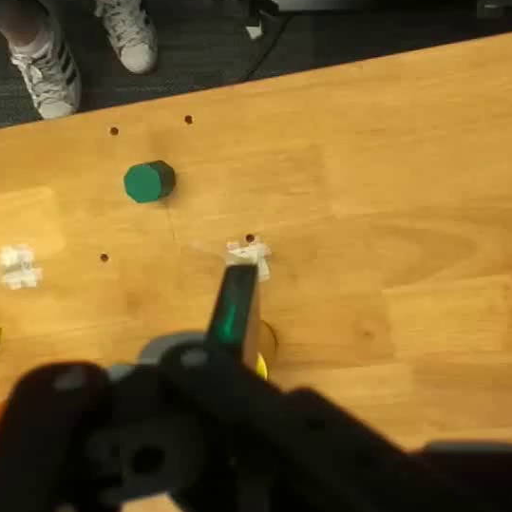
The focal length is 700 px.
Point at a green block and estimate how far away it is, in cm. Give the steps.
Position in the image: (151, 176)
Edge pixels: (125, 187), (175, 176)
Size in pixels = √((175 − 125)² + (187 − 176)²) = 51 px
Real size ≈ 4.8 cm
Depth = focal length × real size ÷ size in pixels = 700 × 4.8 ÷ 51 = 65.9 cm
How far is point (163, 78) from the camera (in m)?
1.446
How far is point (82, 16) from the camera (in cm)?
144.7
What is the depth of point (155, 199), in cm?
66.9
